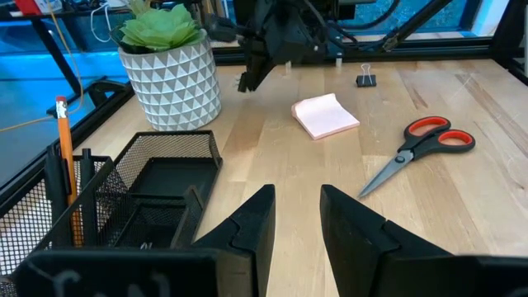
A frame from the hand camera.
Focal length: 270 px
### Someone sees this photo directly on a screen. Which half, right or left, should they look at to find the red-handled scissors?
Right

### Ignoring the half of the frame that the red-handled scissors is missing from, which half remains to look at, left or right?
Right

### Scanning this image right to left, as in Arabic, would you reach the white faceted pot located at <169, 70> before or after the centre?
After

